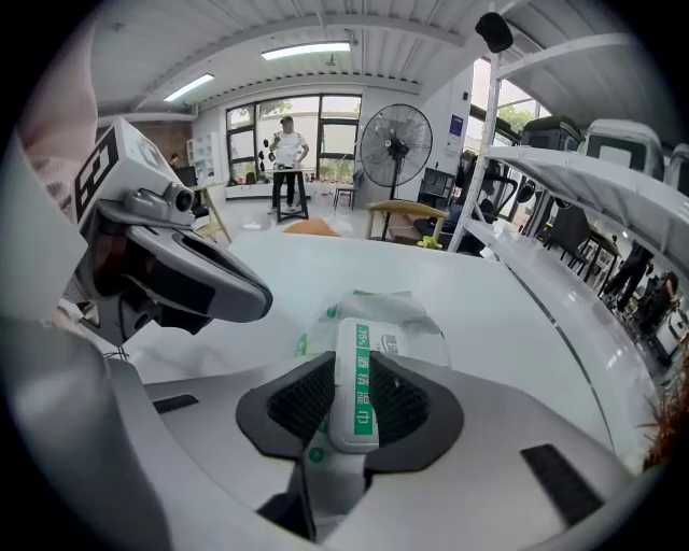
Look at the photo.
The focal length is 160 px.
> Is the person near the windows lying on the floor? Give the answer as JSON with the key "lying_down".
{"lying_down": false}
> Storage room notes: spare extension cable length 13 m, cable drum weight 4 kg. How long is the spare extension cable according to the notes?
13 m
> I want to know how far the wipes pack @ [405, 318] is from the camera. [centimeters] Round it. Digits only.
14
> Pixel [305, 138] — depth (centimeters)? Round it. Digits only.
303
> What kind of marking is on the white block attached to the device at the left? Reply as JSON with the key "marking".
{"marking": "black and white square fiducial-style pattern"}
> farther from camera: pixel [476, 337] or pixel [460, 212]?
pixel [460, 212]
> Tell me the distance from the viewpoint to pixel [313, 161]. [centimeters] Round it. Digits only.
335
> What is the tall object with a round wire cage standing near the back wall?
It is a large standing electric fan.
